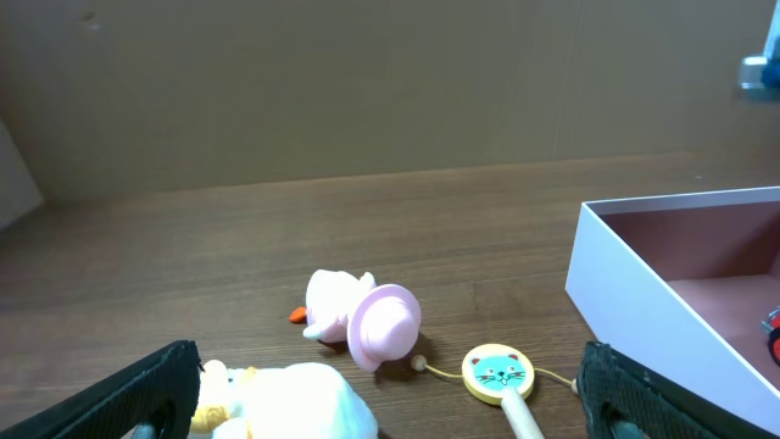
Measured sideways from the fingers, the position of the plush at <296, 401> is 0.050 m to the left.
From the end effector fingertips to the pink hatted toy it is 0.189 m.
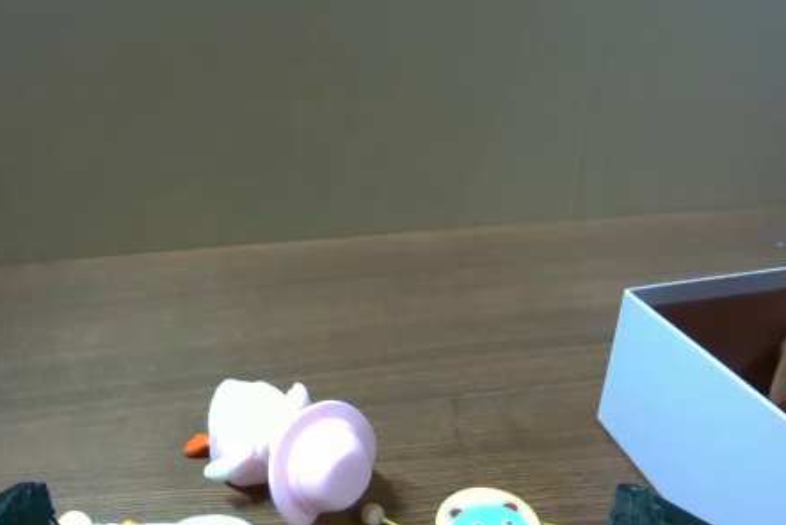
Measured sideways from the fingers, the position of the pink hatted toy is 0.021 m to the left.
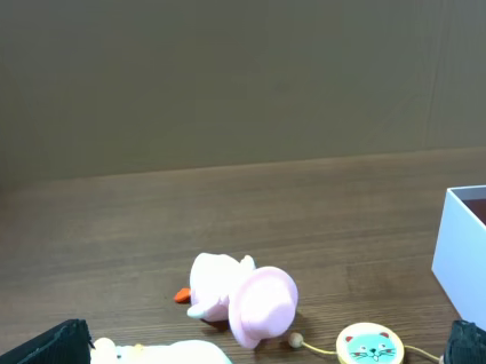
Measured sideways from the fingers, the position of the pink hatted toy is 0.021 m to the left.
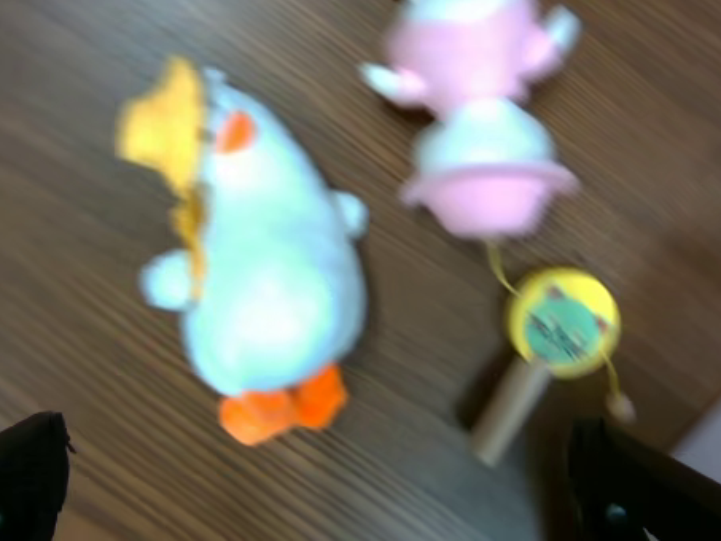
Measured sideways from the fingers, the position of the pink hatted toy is 0.056 m to the right.
